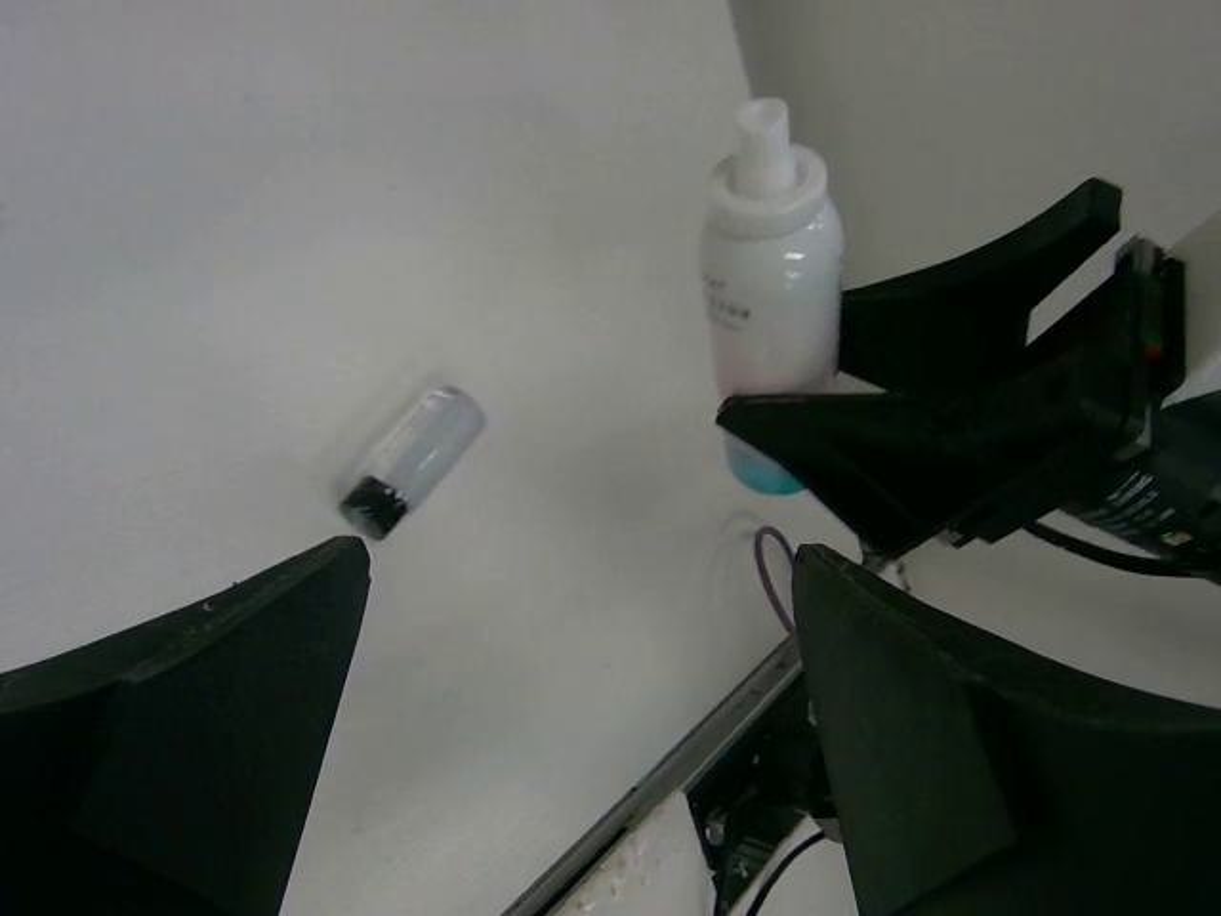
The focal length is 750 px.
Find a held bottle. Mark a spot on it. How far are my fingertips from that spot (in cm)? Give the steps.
Where the fingertips would meet: at (575, 554), depth ≈ 14.9 cm
Held bottle: at (767, 249), depth ≈ 21.1 cm
Forward = object depth − fingertip depth = 21.1 − 14.9 = 6.2 cm
Right of the fingertips ≈ 5.2 cm
Down from the fingertips ≈ -7.9 cm
Distance = √(forward² + right² + down²) = √(6.2² + 5.2² + (-7.9)²) = 11.3 cm
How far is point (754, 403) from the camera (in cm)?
25.1
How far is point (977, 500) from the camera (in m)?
0.224
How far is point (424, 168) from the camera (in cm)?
43.9
